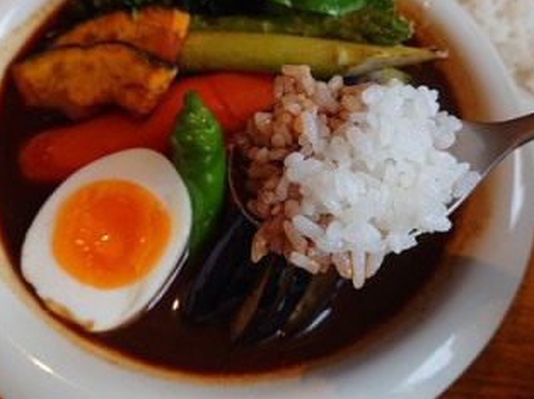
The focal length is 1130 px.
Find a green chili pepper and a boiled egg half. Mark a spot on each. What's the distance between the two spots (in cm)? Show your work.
Green chili pepper: pixel (200, 166), depth: about 31.8 cm
Boiled egg half: pixel (108, 239), depth: about 31.4 cm
Gap across the image: about 3.2 cm
Depth gap = 31.8 - 31.4 = 0.4 cm
Total distance = sqrt(gap across the image^2 + depth gap^2) = sqrt(3.2^2 + 0.4^2) = 3.2 cm
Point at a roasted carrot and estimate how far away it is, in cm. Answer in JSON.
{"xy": [147, 130], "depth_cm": 33.6}
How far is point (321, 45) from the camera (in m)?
0.347
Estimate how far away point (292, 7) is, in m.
0.352
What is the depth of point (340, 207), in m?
0.267
